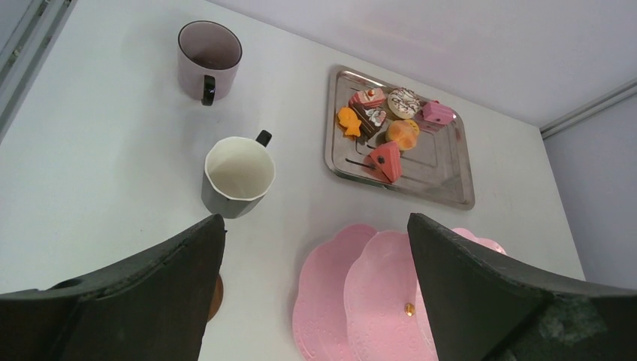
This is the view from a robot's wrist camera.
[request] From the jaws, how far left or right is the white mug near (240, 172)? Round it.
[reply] Left: 11 cm
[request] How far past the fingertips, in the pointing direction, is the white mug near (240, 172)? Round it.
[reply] 22 cm
